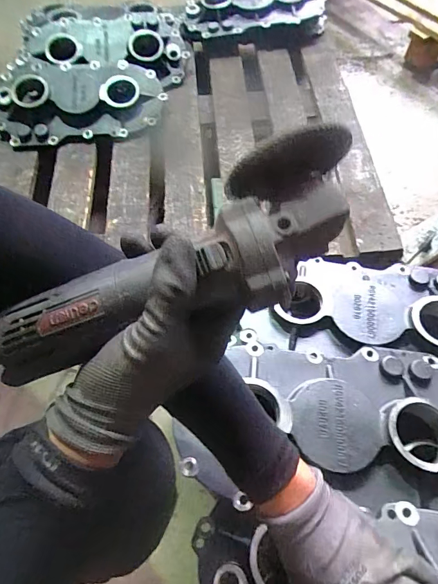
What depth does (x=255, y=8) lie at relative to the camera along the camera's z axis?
1073mm

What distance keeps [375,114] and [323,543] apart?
121.2 centimetres

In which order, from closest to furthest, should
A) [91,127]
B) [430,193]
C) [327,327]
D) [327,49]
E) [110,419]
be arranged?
[110,419], [327,327], [91,127], [430,193], [327,49]

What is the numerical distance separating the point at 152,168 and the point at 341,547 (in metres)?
0.774

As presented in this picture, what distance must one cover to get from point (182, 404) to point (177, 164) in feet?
2.158

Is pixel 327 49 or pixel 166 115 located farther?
pixel 327 49

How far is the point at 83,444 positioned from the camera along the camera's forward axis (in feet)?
0.797

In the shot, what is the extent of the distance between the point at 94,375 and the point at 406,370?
18.12 inches

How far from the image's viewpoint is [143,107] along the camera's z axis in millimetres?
958

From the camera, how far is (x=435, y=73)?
4.277 ft

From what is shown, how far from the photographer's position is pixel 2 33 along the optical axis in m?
1.141

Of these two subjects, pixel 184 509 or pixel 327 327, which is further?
pixel 184 509

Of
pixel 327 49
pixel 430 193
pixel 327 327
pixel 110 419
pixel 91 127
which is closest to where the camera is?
pixel 110 419

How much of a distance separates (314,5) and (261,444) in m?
1.213

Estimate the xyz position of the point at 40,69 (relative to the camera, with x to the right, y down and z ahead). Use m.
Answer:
(-0.415, -0.519, 0.920)

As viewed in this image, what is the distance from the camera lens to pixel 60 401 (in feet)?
0.864

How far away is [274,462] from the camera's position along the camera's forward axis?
0.366 metres

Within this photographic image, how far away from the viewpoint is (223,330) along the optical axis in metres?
0.260

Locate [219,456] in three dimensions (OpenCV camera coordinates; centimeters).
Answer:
(0.0, 15.4, 37.4)

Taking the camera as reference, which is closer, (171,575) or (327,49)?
(171,575)

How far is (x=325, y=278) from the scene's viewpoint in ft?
2.192

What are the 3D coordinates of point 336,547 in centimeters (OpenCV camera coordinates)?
(10.5, 22.8, 35.9)

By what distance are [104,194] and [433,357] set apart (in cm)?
70.5
